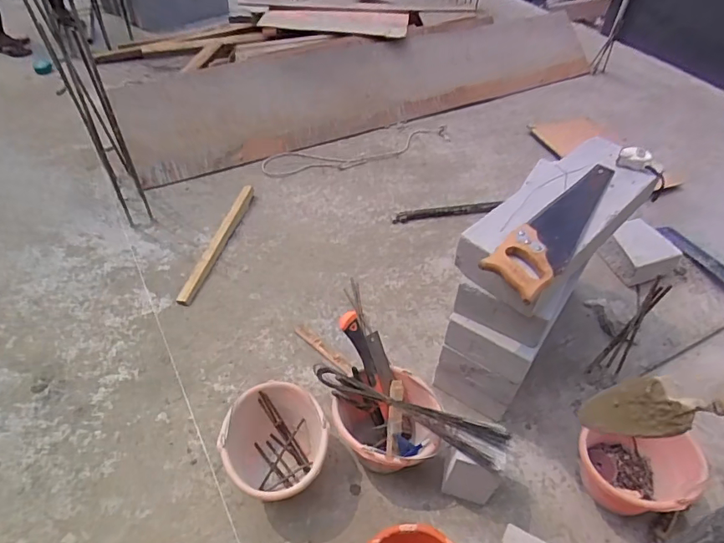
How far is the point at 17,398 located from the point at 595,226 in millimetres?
1514

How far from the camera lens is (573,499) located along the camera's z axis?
114.4 cm

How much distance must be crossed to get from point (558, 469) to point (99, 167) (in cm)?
203.0

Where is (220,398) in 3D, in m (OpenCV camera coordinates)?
(-0.383, 0.342, 1.295)

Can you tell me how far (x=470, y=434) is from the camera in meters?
1.002

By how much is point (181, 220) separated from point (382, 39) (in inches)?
49.41

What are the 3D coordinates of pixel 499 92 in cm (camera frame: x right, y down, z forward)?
(70.2, -91.5, 244.6)

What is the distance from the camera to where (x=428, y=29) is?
2.370 metres

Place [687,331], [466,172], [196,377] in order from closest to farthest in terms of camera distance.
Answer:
[196,377], [687,331], [466,172]

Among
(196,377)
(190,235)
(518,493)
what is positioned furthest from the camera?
(190,235)

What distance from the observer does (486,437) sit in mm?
1006

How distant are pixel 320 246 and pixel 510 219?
0.821m

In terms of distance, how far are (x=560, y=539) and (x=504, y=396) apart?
331 millimetres

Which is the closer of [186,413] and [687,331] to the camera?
[186,413]

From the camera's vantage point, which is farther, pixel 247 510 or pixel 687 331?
pixel 687 331

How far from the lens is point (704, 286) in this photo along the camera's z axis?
161.6 centimetres

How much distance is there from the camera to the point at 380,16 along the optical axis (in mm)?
2341

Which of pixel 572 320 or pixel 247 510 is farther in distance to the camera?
pixel 572 320

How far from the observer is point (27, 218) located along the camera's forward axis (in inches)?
68.43

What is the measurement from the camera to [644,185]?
1.154m

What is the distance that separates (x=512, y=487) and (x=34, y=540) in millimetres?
1076

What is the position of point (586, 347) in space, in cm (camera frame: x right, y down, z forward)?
(65.1, 22.2, 138.9)

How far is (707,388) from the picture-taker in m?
1.408
